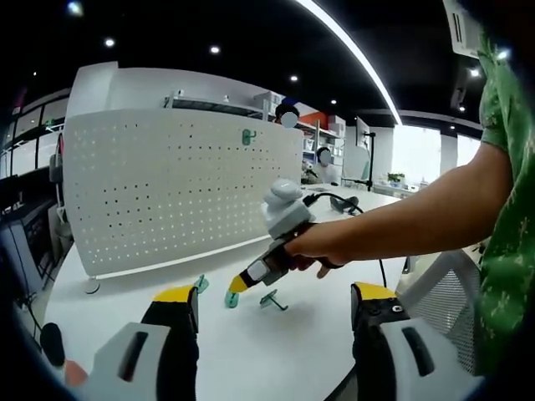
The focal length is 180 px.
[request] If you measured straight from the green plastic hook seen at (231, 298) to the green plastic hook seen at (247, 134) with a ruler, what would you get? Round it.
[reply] Around 40 cm, point to point.
